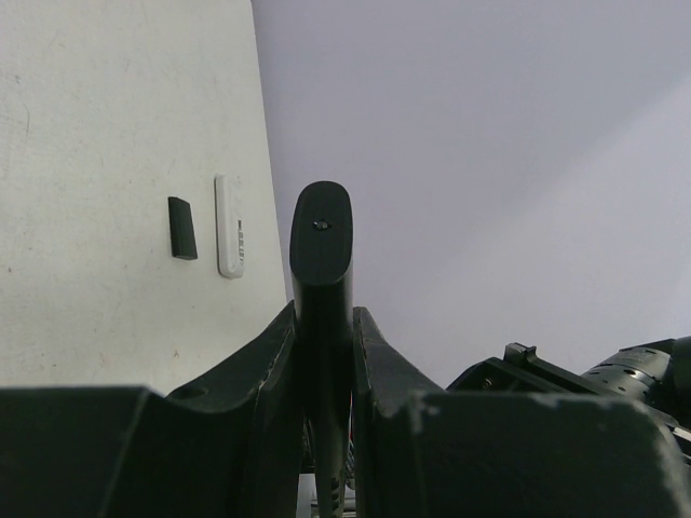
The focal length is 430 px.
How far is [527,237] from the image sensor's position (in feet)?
2.642

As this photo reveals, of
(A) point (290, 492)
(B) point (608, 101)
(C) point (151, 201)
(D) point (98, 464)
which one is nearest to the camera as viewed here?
(D) point (98, 464)

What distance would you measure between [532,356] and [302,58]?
79.6cm

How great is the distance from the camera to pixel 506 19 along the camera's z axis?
2.616 feet

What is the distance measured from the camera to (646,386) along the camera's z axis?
0.230 m

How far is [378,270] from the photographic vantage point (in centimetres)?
83.6

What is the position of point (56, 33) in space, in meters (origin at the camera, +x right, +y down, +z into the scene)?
(-0.205, -0.164, 0.300)

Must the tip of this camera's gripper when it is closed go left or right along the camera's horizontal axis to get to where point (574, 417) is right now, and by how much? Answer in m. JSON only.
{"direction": "right", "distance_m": 0.023}

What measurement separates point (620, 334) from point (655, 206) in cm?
24.7

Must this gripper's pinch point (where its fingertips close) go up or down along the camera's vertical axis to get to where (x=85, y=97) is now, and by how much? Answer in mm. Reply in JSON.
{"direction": "up", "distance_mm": 145}

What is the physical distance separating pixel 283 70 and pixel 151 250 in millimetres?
603

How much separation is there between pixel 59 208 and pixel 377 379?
291 mm

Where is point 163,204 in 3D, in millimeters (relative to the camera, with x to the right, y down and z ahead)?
(-178, -59, 419)

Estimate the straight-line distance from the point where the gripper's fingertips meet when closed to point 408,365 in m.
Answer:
0.062

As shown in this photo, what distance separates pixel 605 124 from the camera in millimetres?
784

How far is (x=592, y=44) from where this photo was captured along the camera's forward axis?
2.559 ft

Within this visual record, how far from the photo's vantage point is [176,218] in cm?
42.9

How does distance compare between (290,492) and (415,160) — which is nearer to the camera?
(290,492)

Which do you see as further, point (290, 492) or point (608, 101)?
point (608, 101)

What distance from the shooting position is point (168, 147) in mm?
442

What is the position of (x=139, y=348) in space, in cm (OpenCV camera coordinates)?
(-17.1, 7.1, 35.5)

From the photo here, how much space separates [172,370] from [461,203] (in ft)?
1.999

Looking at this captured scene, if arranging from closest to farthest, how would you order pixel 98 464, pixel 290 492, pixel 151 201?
pixel 98 464 → pixel 290 492 → pixel 151 201

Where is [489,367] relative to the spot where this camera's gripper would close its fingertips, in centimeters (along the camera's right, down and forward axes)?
(8.3, 3.8, 7.7)

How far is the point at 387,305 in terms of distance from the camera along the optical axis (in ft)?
2.744

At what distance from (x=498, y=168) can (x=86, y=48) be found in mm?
689

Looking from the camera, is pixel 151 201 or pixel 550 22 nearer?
pixel 151 201
